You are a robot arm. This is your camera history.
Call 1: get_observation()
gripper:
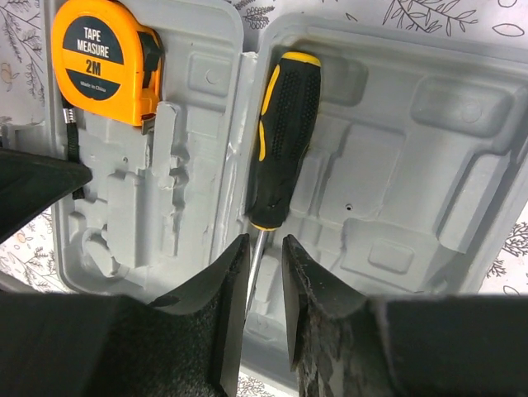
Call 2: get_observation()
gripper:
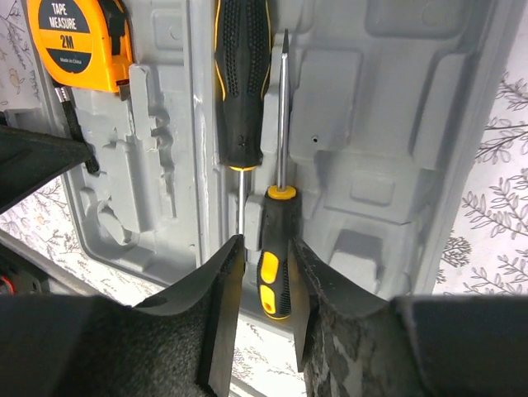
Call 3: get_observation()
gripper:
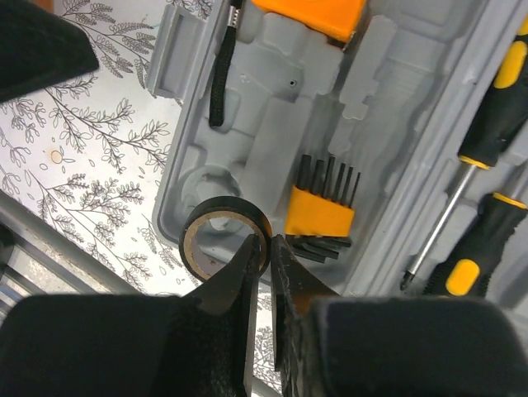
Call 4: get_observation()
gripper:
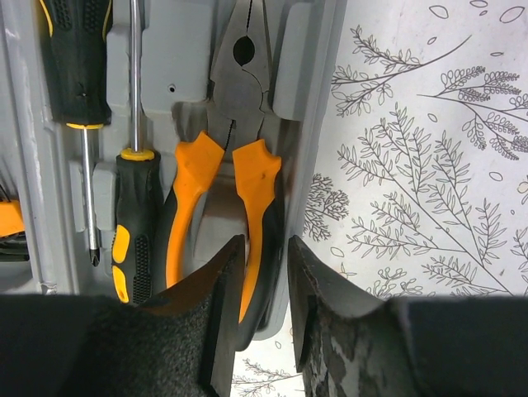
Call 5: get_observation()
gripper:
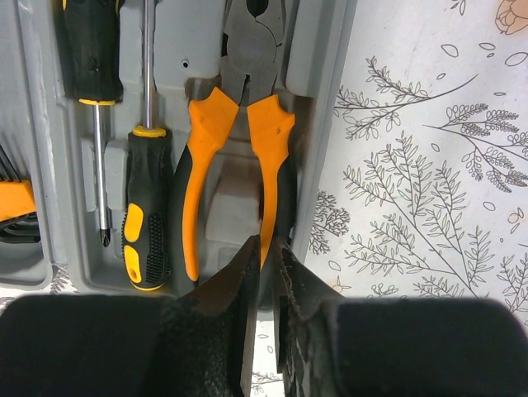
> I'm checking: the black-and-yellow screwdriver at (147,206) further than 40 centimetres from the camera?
No.
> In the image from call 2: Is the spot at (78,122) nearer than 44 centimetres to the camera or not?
Yes.
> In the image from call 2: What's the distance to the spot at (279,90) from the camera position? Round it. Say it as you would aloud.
Fifteen centimetres.
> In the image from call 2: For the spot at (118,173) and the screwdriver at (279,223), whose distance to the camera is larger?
The spot at (118,173).
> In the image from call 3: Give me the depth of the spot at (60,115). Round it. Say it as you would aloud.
Twenty-one centimetres.
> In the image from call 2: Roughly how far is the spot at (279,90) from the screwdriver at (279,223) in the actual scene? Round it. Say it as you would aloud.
Seven centimetres.
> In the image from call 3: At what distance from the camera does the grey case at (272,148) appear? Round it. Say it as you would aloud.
Seventeen centimetres.
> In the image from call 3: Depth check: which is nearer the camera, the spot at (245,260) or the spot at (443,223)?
The spot at (245,260).
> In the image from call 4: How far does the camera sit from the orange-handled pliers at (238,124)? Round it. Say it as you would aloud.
Fourteen centimetres.
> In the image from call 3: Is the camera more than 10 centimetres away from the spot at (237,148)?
Yes.
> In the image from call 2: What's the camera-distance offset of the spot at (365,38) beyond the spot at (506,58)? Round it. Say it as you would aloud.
Three centimetres.
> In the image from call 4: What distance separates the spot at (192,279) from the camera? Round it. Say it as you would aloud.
Nine centimetres.
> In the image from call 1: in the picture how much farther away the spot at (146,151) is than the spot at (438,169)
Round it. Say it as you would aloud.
Four centimetres.
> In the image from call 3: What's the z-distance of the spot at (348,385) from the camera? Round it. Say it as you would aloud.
Three centimetres.
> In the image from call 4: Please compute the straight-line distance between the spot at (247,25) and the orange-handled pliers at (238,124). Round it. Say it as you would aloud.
Four centimetres.
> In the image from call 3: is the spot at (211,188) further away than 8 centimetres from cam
Yes.
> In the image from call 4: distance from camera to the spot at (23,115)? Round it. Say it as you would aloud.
Fourteen centimetres.
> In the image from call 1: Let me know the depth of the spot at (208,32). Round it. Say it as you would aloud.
Sixteen centimetres.
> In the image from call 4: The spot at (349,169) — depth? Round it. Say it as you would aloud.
Sixteen centimetres.
